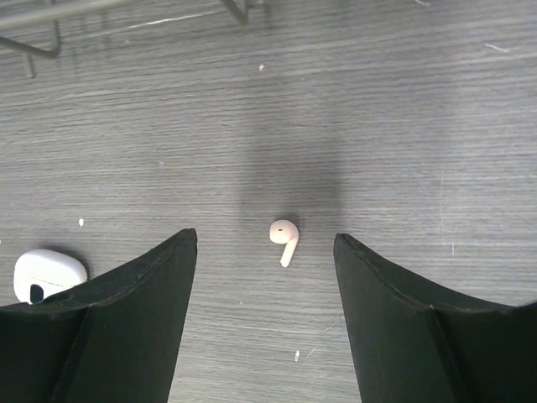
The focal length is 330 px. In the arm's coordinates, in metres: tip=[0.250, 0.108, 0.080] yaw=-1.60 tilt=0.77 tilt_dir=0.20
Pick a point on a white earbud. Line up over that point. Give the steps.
White earbud: pixel (284, 231)
Where the gripper would land: (285, 217)
Offset right in the image ≈ 0.000 m
Offset up in the image ≈ -0.007 m
Image right, in the arm's axes = (cos(yaw), sin(yaw)) = (cos(-1.60), sin(-1.60)) = (-0.029, -1.000)
Image up, in the arm's axes = (-sin(yaw), cos(yaw)) = (1.000, -0.029)
Move = offset right × image right + offset up × image up = 0.000 × (-0.029, -1.000) + (-0.007) × (1.000, -0.029) = (-0.007, 0.000) m
Goal = tip + move = (0.250, 0.108) + (-0.007, 0.000) = (0.243, 0.108) m
Length of the move = √((-0.007)² + 0.000²) = 0.007 m
Lined up before the move (within 0.02 m)? 0.007 < 0.02, so yes
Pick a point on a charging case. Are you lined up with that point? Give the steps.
Charging case: pixel (45, 273)
Where the gripper would land: (285, 217)
Offset right in the image ≈ -0.170 m
Offset up in the image ≈ -0.045 m
Image right, in the arm's axes = (cos(yaw), sin(yaw)) = (cos(-1.60), sin(-1.60)) = (-0.029, -1.000)
Image up, in the arm's axes = (-sin(yaw), cos(yaw)) = (1.000, -0.029)
Move = offset right × image right + offset up × image up = -0.170 × (-0.029, -1.000) + (-0.045) × (1.000, -0.029) = (-0.040, 0.171) m
Goal = tip + move = (0.250, 0.108) + (-0.040, 0.171) = (0.210, 0.279) m
Length of the move = √((-0.040)² + 0.171²) = 0.176 m
Lined up (within 0.02 m)? 0.176 ≥ 0.02, so no
